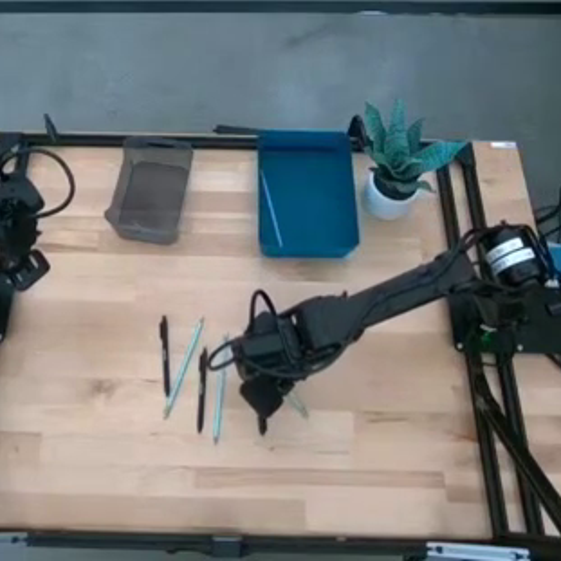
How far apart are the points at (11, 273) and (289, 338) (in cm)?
37.8
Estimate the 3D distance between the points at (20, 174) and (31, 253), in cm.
10.3
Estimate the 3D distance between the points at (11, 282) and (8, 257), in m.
0.039
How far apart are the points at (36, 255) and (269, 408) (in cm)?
40.5
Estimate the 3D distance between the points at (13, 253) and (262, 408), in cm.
42.2
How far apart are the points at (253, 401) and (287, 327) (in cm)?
15.4
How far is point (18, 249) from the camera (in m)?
0.771
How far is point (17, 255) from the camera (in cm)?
75.7
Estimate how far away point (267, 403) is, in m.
0.861
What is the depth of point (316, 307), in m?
0.744
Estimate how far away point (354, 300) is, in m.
0.727
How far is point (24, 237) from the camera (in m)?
0.661
